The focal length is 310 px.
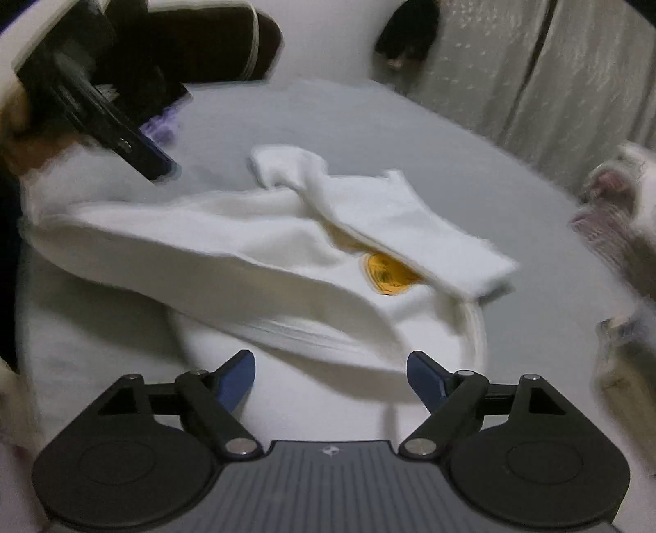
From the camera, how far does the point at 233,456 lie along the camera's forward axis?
52mm

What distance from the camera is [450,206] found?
0.465m

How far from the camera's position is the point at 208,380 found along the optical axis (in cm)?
9.1

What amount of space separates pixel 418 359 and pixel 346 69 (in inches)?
105.21

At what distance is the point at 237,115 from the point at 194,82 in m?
0.291

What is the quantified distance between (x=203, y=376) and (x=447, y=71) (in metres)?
2.762

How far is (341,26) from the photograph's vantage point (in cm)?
172.3

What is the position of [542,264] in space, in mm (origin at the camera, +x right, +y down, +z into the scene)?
(346, -32, 414)

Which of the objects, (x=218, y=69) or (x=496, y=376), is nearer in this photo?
(x=496, y=376)

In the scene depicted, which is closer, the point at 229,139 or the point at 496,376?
the point at 496,376

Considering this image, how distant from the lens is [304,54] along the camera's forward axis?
1732 mm

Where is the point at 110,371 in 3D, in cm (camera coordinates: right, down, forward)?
(-13.3, 5.3, 14.4)

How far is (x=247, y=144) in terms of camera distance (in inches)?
17.85

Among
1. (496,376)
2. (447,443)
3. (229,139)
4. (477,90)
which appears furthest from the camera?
(477,90)

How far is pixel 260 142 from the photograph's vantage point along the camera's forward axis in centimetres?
46.7

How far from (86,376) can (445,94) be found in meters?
2.747

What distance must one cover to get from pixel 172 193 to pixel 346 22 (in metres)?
2.393

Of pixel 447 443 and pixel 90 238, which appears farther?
pixel 90 238

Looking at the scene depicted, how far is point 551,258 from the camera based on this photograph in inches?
17.65

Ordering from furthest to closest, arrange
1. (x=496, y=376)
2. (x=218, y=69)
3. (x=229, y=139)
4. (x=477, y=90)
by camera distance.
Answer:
(x=477, y=90) → (x=218, y=69) → (x=229, y=139) → (x=496, y=376)

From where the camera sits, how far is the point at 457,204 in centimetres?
48.1

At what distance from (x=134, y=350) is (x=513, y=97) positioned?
8.493 feet

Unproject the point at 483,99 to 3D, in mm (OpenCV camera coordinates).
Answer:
(1194, -1447, 1864)
